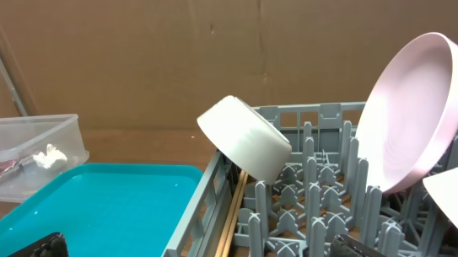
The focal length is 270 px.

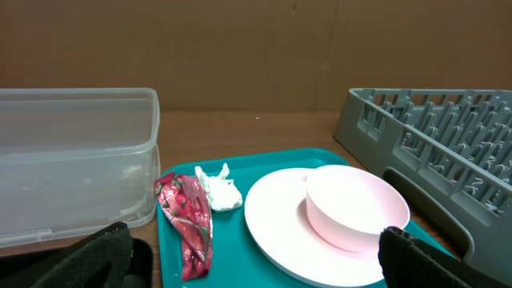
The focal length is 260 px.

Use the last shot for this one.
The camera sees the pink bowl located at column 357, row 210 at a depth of 36 centimeters.
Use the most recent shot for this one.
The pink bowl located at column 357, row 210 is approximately 12 centimeters in width.
